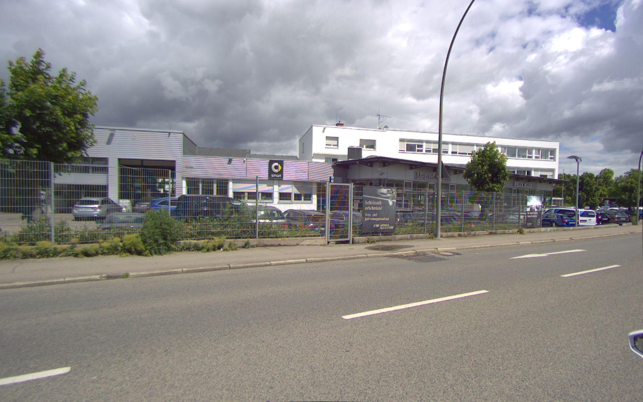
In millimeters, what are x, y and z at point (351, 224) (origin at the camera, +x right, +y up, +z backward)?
(1084, -794, -13001)

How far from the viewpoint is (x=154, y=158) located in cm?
3253

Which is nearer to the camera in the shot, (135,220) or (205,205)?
(135,220)

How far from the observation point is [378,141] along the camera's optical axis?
4392cm

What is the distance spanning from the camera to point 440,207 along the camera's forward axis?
1482cm

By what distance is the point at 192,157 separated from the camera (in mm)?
26997

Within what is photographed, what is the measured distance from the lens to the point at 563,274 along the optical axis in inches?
286

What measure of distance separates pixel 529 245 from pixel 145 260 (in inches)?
515

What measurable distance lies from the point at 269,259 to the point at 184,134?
23.7 meters

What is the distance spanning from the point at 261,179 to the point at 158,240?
65.5 feet

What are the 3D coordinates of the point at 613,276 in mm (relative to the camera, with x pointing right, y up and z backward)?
(6167, -1503, -7032)

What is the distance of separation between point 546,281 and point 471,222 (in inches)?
409

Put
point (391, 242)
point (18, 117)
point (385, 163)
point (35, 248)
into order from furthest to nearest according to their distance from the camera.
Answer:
point (385, 163) > point (391, 242) > point (18, 117) > point (35, 248)

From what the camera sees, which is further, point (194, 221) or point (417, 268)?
point (194, 221)

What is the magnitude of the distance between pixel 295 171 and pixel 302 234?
1807cm

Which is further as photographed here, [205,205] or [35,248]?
[205,205]

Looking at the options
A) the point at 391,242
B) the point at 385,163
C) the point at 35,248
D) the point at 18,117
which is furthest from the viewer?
the point at 385,163

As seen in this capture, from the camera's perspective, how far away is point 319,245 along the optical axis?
10856 millimetres

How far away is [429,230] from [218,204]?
9286 mm

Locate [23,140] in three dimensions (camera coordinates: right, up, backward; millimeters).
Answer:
(-8176, 1653, -8973)

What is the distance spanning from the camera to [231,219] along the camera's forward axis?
10.4m

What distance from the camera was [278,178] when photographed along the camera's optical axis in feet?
94.0

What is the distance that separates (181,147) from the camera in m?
26.8
